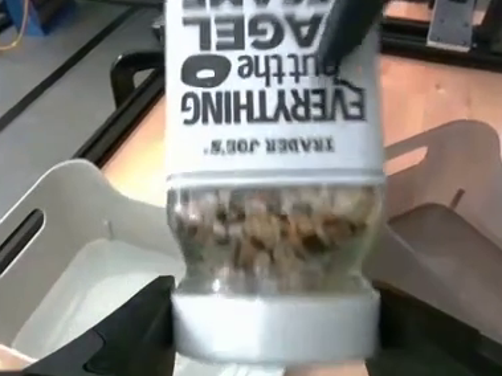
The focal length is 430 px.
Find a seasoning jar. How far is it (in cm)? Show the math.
Pixel: (276, 144)
Edges: (167, 173), (383, 173)
Span in pixels = 383 - 167 = 216 px
Real span ≈ 4.2 cm
Depth = focal length * real span / span in pixels = 430 * 4.2 / 216 = 8.4 cm
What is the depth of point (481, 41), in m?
0.529
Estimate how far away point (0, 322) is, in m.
0.288
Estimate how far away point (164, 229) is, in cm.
32.7
